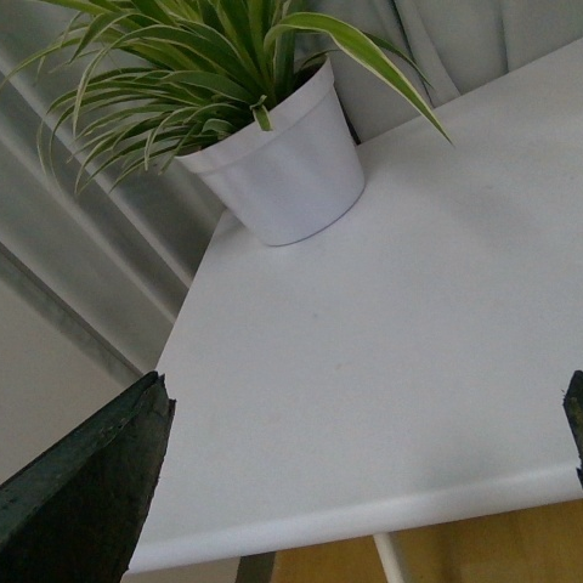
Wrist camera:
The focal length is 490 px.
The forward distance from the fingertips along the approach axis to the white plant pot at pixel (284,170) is 37 cm.
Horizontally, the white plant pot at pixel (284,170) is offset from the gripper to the left.
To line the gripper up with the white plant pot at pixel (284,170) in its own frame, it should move 4 cm left and 6 cm down.
